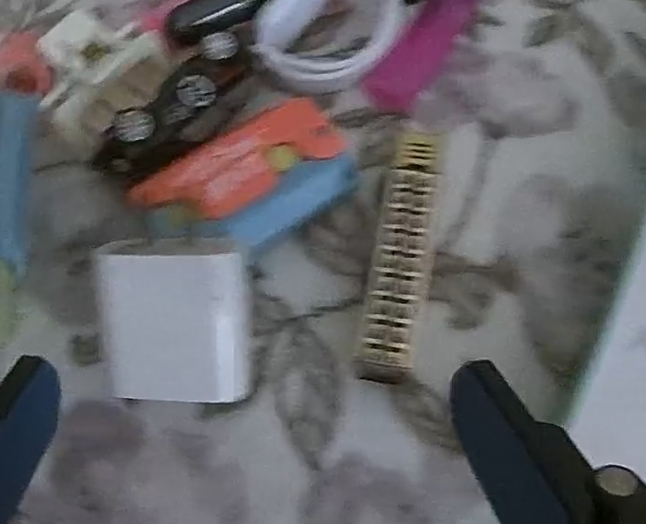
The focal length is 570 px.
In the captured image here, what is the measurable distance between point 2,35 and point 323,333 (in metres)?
0.219

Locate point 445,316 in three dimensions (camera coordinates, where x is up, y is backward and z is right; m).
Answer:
(-0.018, -0.178, 0.039)

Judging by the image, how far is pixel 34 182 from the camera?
0.200m

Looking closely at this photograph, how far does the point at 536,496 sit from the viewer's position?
0.266 feet

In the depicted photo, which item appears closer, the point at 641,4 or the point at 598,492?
the point at 598,492

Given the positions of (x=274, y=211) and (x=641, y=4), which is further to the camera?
(x=641, y=4)

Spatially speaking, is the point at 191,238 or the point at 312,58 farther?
the point at 312,58

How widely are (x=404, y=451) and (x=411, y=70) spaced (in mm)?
139

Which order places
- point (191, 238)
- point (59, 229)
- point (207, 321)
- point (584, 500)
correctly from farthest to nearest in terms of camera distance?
point (59, 229) > point (191, 238) > point (207, 321) > point (584, 500)

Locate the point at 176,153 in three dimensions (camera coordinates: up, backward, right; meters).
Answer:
(0.036, -0.182, -0.049)

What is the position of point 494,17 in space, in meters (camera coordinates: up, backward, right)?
(0.107, -0.231, 0.080)

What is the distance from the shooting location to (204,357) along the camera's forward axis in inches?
5.74

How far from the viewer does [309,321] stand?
0.585 ft

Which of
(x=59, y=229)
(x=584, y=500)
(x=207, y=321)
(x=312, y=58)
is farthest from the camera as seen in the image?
(x=312, y=58)

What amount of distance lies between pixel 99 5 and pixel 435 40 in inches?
6.34

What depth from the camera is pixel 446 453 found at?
0.161m

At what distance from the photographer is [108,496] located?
0.154 m

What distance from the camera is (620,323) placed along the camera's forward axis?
6.78 inches

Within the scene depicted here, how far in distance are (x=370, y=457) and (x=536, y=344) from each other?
2.48 inches

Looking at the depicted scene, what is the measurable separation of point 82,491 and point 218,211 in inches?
3.89

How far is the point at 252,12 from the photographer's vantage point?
201 mm

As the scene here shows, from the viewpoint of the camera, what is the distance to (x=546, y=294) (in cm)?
18.0

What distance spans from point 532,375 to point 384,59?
0.129m
